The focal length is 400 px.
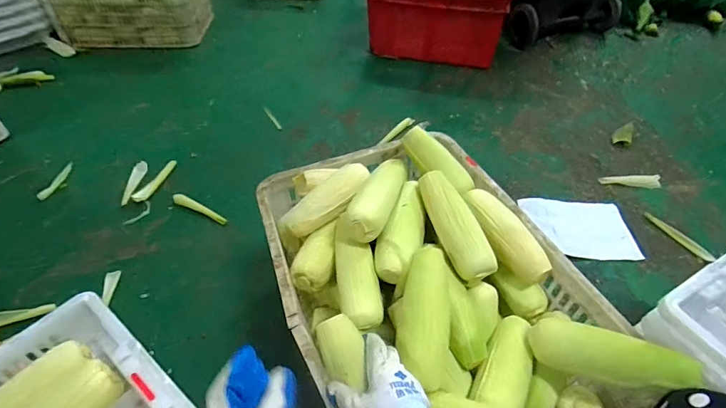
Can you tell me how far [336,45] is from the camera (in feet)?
6.478

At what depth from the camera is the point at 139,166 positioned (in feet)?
4.318

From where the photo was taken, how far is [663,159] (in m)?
1.378

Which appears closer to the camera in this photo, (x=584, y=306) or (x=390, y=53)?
(x=584, y=306)

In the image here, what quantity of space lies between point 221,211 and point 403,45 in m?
1.156

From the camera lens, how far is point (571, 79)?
1782 mm

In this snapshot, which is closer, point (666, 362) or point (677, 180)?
point (666, 362)

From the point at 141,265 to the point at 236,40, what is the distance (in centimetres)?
142.1

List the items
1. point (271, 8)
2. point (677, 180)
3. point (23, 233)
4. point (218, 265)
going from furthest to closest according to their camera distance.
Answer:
1. point (271, 8)
2. point (677, 180)
3. point (23, 233)
4. point (218, 265)

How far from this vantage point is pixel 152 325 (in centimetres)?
90.6

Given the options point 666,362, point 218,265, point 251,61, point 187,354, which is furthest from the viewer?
point 251,61

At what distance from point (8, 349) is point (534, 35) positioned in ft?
7.025

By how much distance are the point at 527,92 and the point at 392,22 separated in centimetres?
66.3

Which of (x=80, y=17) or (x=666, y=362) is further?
(x=80, y=17)

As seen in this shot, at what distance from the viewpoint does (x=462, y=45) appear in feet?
5.880

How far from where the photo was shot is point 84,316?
60.3 centimetres

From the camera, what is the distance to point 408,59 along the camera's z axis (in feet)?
6.322

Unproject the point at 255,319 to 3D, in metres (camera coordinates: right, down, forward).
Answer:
(-0.244, 0.264, 0.916)

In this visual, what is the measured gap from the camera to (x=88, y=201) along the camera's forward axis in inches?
48.42

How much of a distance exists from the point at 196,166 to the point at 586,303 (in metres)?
1.160

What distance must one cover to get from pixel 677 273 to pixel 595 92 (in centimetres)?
99.8

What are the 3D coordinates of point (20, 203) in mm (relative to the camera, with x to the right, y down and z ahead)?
(-1018, -2, 1219)

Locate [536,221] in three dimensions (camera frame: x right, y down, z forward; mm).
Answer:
(522, 51, 1165)
